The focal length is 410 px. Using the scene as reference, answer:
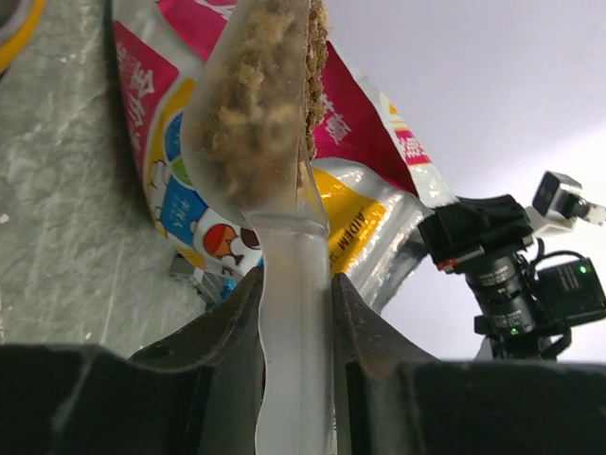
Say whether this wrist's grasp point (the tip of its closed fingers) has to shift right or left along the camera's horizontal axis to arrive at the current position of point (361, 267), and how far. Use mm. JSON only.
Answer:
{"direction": "right", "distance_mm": 45}

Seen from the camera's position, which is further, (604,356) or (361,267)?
(604,356)

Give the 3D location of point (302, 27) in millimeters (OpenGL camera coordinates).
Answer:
(0, 58, -118)

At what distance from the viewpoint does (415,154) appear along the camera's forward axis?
0.365 metres

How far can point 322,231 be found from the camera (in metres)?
0.130

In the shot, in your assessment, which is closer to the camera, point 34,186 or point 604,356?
point 34,186

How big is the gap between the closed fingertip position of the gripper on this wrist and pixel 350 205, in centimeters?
16.8

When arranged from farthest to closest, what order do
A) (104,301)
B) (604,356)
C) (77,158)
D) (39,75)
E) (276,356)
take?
(604,356), (104,301), (77,158), (39,75), (276,356)

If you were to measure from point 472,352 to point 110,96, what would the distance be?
0.878m

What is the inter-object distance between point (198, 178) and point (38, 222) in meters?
0.233

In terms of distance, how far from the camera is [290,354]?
4.71 inches

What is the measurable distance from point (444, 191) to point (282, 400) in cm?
32.9

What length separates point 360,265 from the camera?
0.310 m

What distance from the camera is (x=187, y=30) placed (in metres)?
0.313

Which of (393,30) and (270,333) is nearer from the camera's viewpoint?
(270,333)

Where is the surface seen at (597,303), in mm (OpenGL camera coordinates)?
(296, -77, -394)

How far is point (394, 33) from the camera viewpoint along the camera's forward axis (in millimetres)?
784

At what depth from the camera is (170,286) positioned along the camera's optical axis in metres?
0.527

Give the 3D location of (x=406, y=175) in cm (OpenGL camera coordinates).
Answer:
(8.7, 4.3, -33.8)

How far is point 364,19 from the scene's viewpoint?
0.786m

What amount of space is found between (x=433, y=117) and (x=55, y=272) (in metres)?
0.713

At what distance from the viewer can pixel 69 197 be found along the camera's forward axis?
0.325m

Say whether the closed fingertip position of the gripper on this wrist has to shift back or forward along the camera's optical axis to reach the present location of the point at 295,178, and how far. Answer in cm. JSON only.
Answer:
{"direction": "back", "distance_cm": 2.5}

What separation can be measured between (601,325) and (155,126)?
1055 millimetres

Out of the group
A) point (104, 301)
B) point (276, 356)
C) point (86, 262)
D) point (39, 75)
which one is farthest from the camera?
point (104, 301)

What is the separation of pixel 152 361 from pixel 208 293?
0.563 metres

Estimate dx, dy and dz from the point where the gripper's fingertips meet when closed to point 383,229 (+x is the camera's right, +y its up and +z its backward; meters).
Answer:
(0.063, 0.017, -0.167)
